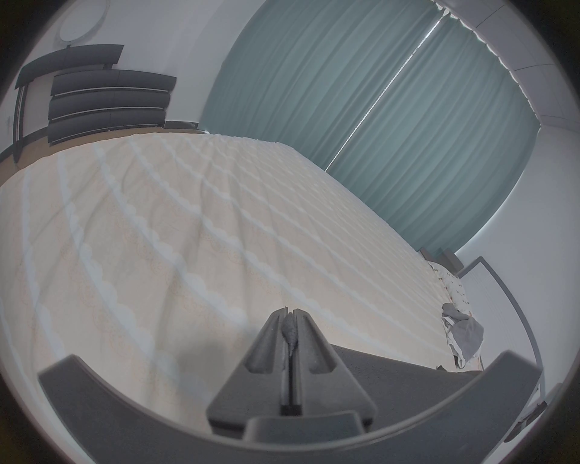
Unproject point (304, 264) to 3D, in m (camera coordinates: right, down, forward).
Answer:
(0.026, 0.054, 0.263)

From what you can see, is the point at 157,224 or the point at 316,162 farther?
the point at 316,162

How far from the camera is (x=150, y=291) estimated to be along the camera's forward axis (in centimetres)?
11.3

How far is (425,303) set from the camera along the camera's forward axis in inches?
18.20

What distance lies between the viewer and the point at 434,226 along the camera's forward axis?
123.3cm

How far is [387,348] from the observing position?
0.217 meters

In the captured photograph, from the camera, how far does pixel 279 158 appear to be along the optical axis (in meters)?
0.668

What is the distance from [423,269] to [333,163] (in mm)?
1118

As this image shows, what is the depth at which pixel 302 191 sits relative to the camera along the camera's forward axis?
0.504m

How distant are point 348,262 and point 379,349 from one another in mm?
191

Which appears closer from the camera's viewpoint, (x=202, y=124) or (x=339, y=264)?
(x=339, y=264)

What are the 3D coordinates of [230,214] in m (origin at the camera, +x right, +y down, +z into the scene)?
(-0.098, -0.030, 0.249)

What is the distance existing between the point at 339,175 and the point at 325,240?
1206 mm

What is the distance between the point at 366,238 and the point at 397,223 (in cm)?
114.3

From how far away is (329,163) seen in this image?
1.353 meters

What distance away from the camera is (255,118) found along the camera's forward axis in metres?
1.403

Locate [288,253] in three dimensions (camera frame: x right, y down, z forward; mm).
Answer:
(-2, 36, 259)

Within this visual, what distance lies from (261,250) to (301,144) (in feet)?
4.711

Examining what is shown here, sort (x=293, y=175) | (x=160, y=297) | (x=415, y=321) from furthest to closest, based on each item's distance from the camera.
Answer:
(x=293, y=175) → (x=415, y=321) → (x=160, y=297)

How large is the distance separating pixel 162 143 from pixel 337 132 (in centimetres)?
135.5

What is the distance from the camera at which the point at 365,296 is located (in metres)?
0.291

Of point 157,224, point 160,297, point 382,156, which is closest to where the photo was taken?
point 160,297

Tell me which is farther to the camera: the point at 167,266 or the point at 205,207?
the point at 205,207
